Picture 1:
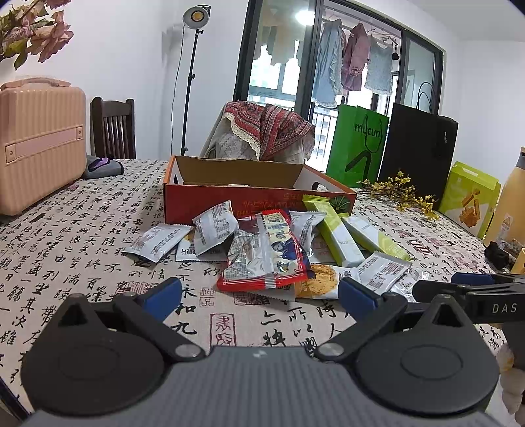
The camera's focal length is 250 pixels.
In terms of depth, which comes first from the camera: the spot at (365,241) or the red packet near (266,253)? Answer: red packet near (266,253)
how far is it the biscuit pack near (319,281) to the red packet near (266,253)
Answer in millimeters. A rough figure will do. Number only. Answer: 70
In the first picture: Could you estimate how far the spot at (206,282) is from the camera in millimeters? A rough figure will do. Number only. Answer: 258
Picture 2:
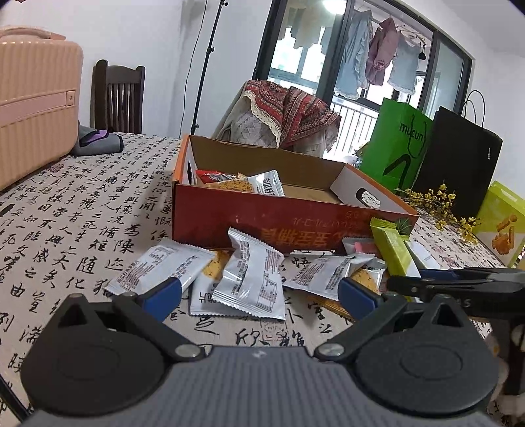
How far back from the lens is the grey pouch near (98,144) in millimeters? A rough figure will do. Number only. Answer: 427
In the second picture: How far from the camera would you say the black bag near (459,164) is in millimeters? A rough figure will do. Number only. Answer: 548
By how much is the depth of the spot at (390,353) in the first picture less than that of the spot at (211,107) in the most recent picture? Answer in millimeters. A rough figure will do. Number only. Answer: 1575
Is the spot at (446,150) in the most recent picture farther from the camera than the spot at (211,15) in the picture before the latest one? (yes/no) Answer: no
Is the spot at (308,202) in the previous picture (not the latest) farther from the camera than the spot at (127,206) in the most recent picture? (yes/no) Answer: yes
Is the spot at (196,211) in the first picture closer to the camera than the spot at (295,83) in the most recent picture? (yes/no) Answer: yes
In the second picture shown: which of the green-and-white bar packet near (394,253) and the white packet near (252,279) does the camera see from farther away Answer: green-and-white bar packet
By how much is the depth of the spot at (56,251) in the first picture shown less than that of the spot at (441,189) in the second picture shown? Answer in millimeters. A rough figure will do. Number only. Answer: 276
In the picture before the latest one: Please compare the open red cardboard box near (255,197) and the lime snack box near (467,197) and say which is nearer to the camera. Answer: open red cardboard box
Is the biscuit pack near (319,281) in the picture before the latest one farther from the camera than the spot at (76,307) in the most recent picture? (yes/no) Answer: yes
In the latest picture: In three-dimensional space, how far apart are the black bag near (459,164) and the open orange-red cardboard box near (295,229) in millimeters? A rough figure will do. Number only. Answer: 662
